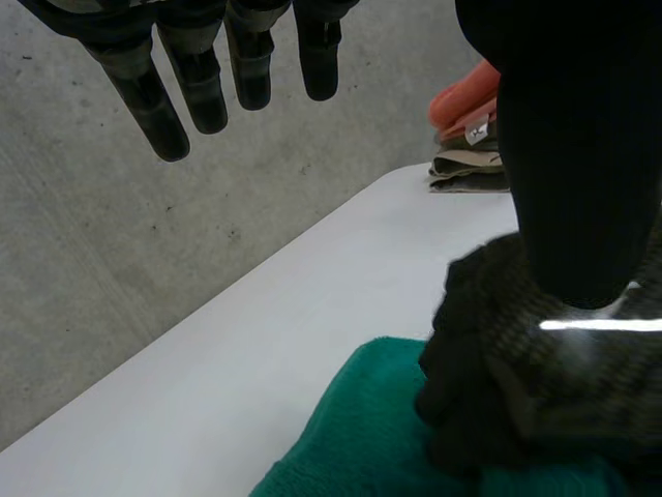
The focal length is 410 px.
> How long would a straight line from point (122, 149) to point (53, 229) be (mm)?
152mm
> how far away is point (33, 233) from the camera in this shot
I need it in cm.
About 54.4cm from the camera.
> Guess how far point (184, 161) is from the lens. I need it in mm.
673mm from the camera.
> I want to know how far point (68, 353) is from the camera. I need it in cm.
Approximately 57.2cm.
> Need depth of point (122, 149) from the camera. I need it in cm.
The depth is 61.3cm.
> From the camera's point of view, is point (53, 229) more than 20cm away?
Yes.
